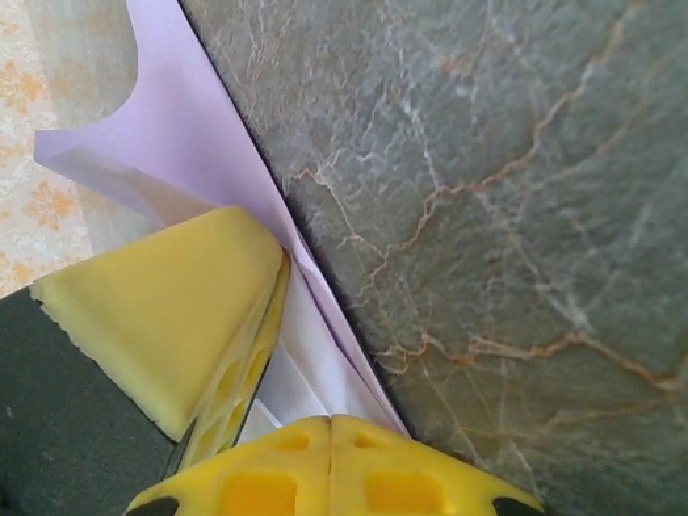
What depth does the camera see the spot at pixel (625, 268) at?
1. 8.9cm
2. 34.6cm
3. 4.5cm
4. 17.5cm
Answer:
3
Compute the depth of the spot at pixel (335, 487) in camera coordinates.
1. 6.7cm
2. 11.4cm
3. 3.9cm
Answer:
1
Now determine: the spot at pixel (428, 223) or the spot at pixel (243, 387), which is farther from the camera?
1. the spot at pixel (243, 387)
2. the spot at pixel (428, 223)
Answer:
1
